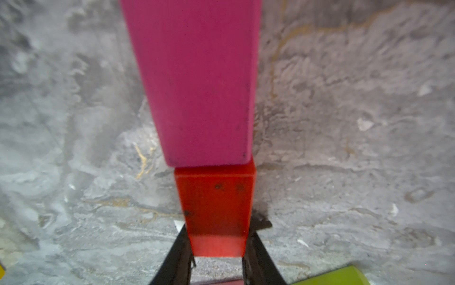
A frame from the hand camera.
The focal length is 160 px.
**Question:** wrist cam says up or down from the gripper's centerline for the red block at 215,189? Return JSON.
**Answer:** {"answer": "up"}

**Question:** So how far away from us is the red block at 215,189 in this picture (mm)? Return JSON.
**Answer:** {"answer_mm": 58}

